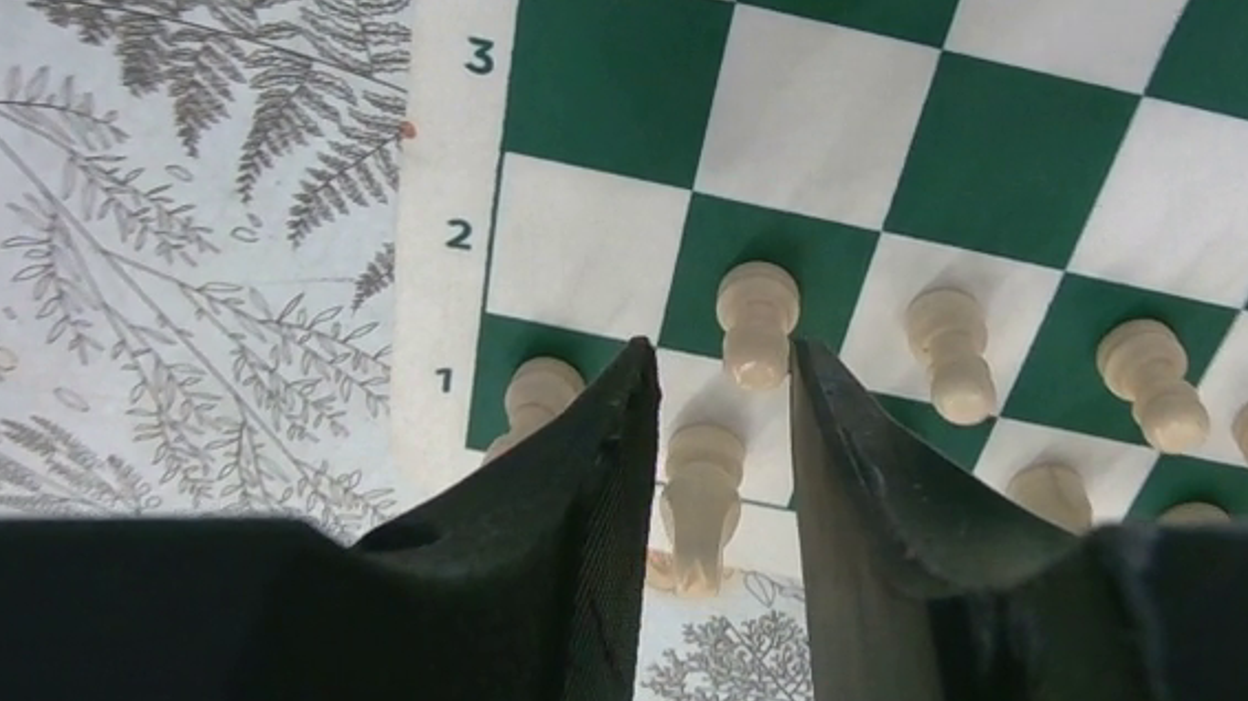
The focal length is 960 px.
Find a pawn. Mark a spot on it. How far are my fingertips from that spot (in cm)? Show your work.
Where the fingertips would meet: at (727, 355), depth ≈ 14.9 cm
Pawn: at (1141, 360), depth ≈ 18.4 cm
Forward = object depth − fingertip depth = 18.4 − 14.9 = 3.5 cm
Right of the fingertips ≈ 8.0 cm
Down from the fingertips ≈ 0.5 cm
Straight-line distance = √(forward² + right² + down²) = √(3.5² + 8.0² + 0.5²) = 8.7 cm
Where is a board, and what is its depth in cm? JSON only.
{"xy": [1077, 12], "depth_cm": 16.2}
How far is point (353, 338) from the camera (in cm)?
20.5
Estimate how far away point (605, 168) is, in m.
0.18
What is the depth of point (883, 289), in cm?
19.0
